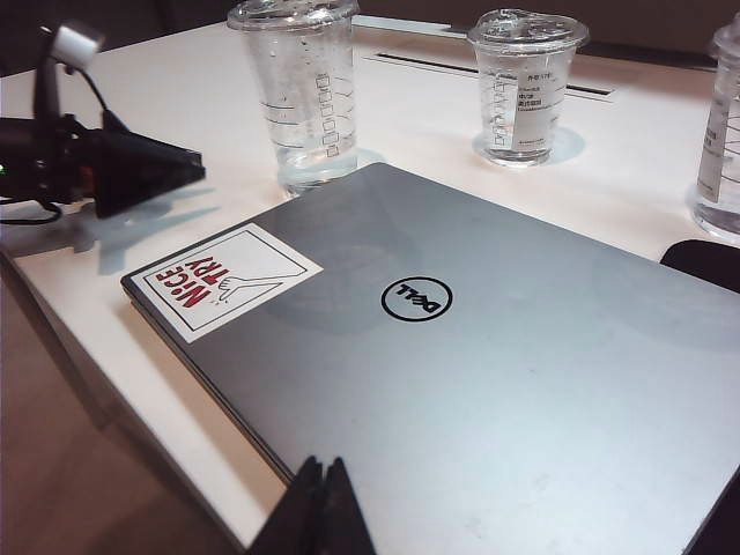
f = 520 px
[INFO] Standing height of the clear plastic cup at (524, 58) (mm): 110
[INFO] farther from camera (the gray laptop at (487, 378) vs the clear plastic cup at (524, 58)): clear plastic cup
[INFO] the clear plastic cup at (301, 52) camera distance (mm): 365
